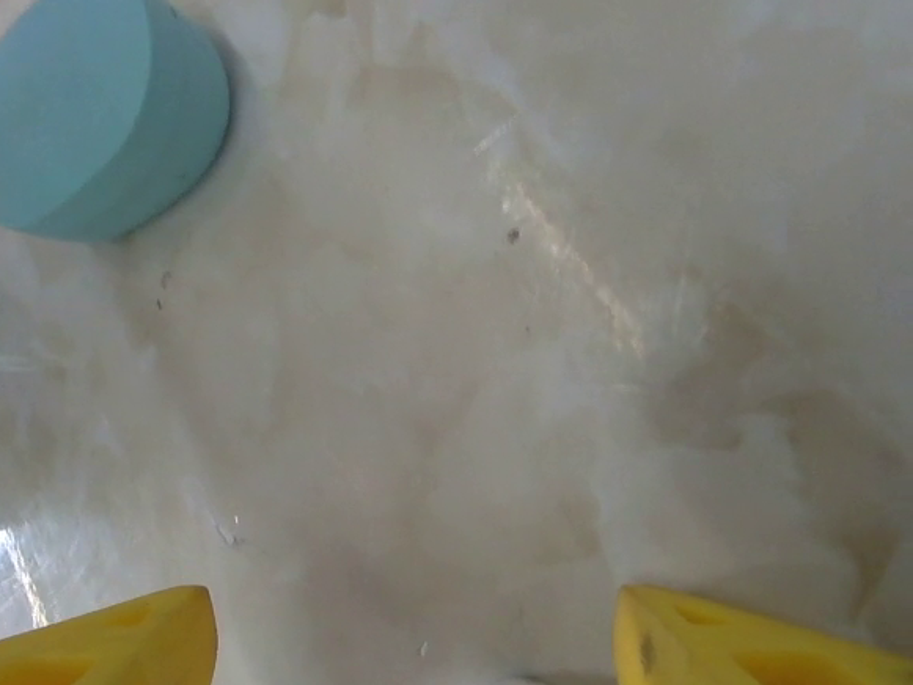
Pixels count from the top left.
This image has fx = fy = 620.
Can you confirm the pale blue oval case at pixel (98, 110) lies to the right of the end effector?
No.
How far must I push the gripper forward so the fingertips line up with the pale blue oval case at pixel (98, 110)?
Approximately 5.3 centimeters.
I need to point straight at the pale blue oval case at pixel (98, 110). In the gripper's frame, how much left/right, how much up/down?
5.7 centimeters to the left, 6.9 centimeters up.
